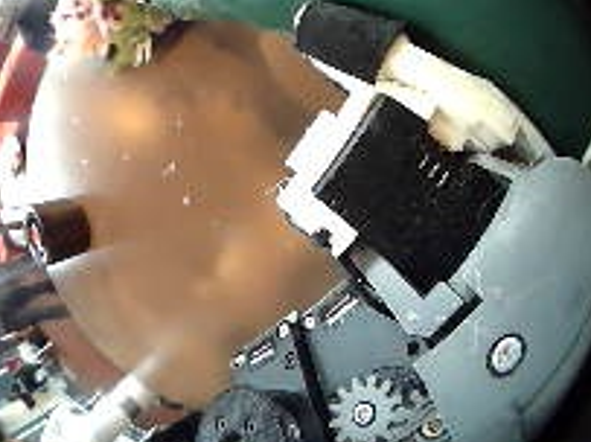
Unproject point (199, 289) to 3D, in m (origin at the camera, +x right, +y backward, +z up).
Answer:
(-0.125, -0.281, -0.099)

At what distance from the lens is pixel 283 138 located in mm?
218

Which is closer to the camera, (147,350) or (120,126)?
(120,126)

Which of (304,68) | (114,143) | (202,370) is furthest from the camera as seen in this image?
(202,370)

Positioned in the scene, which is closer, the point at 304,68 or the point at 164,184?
the point at 304,68

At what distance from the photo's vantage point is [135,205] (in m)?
0.26

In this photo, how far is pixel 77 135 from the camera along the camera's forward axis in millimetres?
236

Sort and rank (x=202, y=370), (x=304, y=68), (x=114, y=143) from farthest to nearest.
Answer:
(x=202, y=370) → (x=114, y=143) → (x=304, y=68)

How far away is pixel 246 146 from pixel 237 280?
0.537ft

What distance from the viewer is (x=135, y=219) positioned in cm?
26.5

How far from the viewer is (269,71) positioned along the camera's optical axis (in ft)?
0.65

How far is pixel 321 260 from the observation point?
0.25 metres

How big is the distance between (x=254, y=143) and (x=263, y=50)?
105 mm

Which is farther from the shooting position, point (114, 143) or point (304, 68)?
point (114, 143)

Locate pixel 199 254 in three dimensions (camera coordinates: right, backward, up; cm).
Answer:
(-12.0, -26.6, -4.7)

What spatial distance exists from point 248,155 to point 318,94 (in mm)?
97

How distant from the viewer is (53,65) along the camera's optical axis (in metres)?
0.20

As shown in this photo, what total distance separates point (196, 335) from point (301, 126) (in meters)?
0.33

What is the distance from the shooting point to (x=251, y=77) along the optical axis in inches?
7.90

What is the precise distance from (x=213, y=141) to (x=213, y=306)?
8.75 inches

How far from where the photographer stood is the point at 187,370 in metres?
0.34

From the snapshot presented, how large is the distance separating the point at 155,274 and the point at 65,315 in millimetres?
3183

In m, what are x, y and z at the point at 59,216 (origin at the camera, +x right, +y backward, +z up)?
(-0.383, -0.229, -0.014)
